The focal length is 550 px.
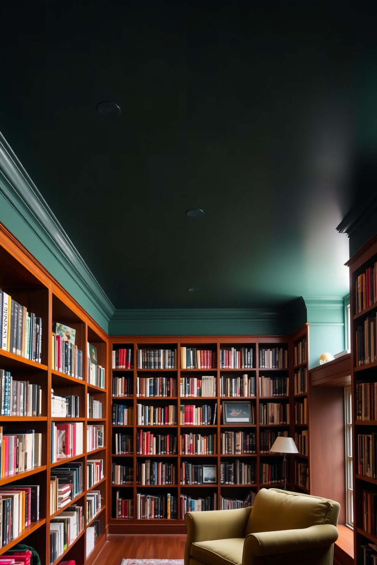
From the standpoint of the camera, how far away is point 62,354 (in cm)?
441

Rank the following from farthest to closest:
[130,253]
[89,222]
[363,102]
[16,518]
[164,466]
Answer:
[164,466] → [130,253] → [89,222] → [16,518] → [363,102]

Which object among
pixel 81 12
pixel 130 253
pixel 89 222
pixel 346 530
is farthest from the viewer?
pixel 346 530

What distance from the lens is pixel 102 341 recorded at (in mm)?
6992

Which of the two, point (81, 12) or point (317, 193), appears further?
point (317, 193)

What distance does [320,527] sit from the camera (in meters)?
4.02

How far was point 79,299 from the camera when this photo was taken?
5355 millimetres

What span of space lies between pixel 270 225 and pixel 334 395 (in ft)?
9.45

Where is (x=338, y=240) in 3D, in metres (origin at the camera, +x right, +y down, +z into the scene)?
(1.21, -0.34, 4.42)

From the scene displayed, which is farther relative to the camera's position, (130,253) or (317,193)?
(130,253)

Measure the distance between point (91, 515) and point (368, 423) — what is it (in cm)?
342

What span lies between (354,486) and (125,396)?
12.9 ft

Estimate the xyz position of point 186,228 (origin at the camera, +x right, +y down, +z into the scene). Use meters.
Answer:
(-0.02, -0.41, 4.16)

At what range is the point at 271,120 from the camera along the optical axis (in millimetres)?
2605

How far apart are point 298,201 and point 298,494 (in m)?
2.45

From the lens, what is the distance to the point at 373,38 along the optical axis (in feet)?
6.71

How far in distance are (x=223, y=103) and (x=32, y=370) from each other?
2.24m

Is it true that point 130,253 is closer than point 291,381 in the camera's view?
Yes

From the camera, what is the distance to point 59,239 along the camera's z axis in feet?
13.7

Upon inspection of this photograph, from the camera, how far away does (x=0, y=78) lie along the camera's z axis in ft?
7.38

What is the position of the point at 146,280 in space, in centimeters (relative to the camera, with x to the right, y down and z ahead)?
(-44, -2, 576)

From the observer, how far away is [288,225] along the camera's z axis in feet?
13.5

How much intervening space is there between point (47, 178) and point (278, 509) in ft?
10.3
